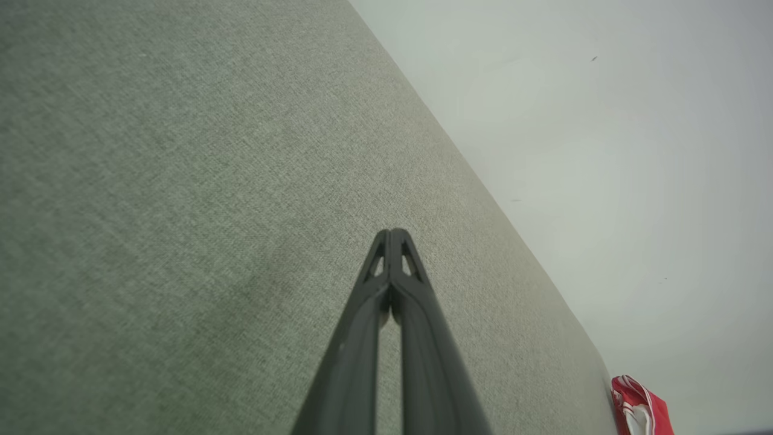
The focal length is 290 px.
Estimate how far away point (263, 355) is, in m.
0.121
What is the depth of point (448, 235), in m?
0.252
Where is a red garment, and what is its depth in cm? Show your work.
Pixel: (642, 418)
Edges: (615, 410), (665, 402)
Size in the image = sqrt((665 - 615)**2 + (410 - 402)**2) = 51 px
Actual size ~ 7.7 cm
Distance = focal length * actual size / size in the image = 290 * 7.7 / 51 = 43.8 cm
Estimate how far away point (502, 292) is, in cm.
29.5
